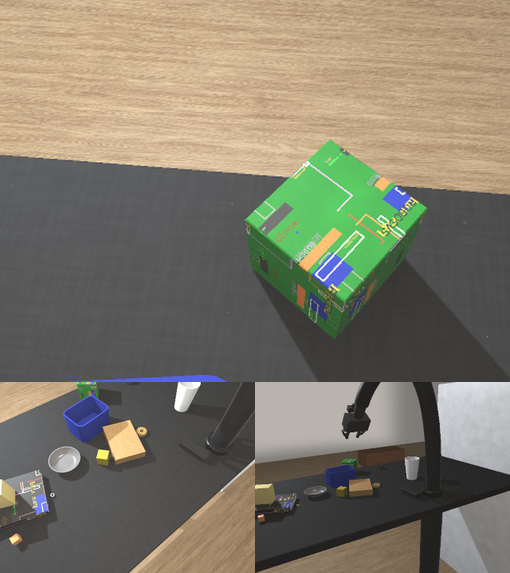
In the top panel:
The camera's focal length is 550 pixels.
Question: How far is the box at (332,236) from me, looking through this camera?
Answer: 28.0 centimeters

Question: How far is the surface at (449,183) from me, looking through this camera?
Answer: 129.1 centimeters

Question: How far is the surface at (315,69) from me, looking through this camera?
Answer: 149.3 centimeters

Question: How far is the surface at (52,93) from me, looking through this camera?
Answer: 149.2 centimeters

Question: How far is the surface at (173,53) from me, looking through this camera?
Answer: 154.8 centimeters

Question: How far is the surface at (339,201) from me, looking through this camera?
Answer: 29.0 centimeters

